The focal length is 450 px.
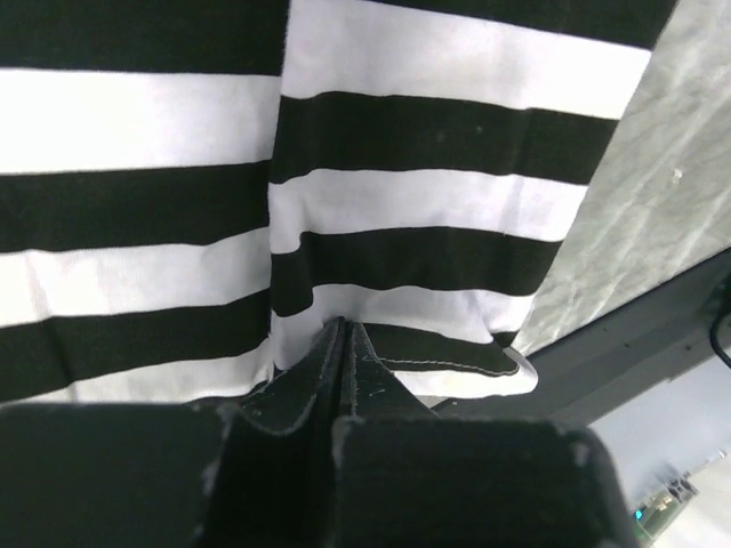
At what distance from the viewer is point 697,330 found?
28.6 centimetres

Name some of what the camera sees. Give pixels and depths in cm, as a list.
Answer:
- cloth [434, 206]: 14.4 cm

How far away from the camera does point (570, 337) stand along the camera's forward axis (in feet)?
0.746

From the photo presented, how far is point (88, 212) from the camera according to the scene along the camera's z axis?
0.106m

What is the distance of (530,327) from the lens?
8.11 inches

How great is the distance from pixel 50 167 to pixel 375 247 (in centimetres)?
8.8

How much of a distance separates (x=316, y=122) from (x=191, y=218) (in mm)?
41

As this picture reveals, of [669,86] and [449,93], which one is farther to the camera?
[669,86]

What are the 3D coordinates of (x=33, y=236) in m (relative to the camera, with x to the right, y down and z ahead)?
(-0.078, -0.010, 0.105)

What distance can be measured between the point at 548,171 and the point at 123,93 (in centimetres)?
12.5

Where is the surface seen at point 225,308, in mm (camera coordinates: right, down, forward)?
(-42, 10, 137)

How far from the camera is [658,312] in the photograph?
0.249 meters

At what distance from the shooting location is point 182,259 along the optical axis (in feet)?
0.401

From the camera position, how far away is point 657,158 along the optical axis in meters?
0.169

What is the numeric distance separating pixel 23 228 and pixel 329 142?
77 mm

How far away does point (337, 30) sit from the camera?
4.11 inches

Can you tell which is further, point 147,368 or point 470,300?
point 470,300
